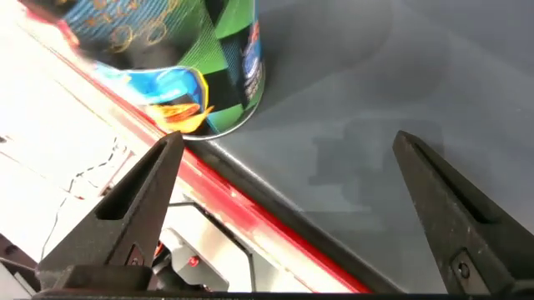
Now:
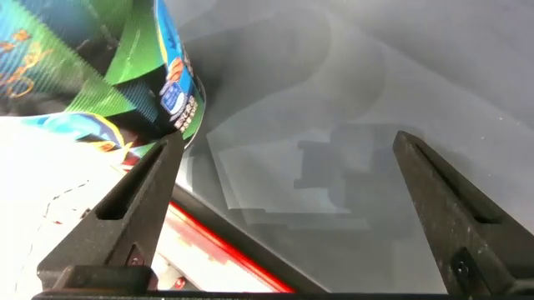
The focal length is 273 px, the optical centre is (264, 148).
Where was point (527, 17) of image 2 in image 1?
out of view
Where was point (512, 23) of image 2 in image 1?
out of view
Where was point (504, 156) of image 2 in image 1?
out of view
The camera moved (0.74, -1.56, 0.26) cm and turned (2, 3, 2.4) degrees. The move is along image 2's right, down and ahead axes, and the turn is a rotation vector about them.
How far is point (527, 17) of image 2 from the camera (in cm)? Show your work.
Match in image 1: out of view, so can't triangulate
Depth ≈ 17.0 cm
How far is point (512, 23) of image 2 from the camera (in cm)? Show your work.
Match in image 1: out of view, so can't triangulate
Depth ≈ 16.9 cm
